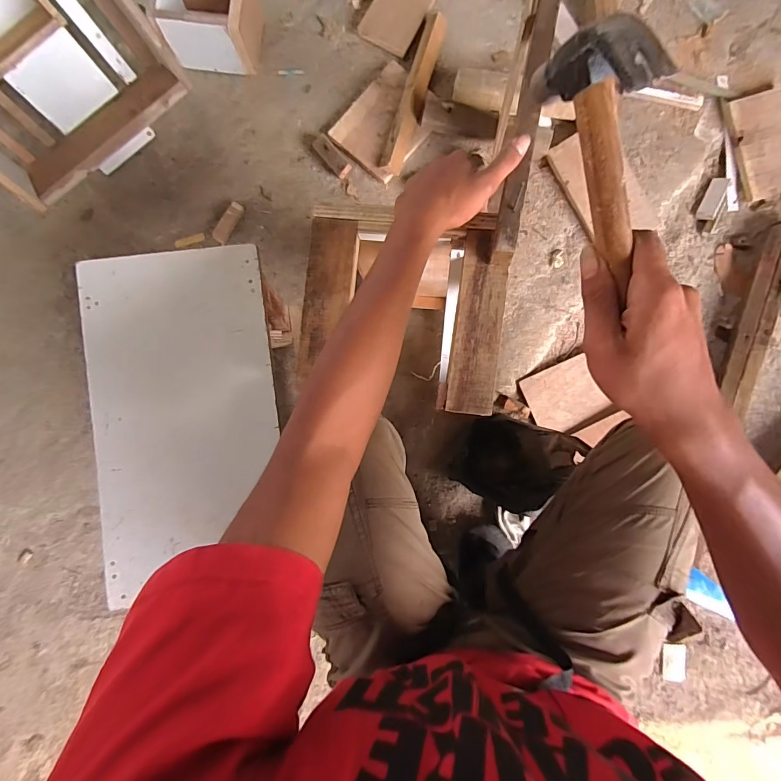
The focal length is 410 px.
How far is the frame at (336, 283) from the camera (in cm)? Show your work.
Edges: (302, 307), (505, 307)
Physical size ≈ 22.4 cm
Size in pixels = 505 − 302 = 203 px
Depth = focal length × physical size ÷ size in pixels = 410 × 22.4 ÷ 203 = 45.2 cm
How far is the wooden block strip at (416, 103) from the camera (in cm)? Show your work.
Edges: (441, 14), (390, 172)
Physical size ≈ 32.1 cm
Size in pixels = √((441 − 390)² + (172 − 14)²) = 166 px
Depth = focal length × physical size ÷ size in pixels = 410 × 32.1 ÷ 166 = 79.3 cm
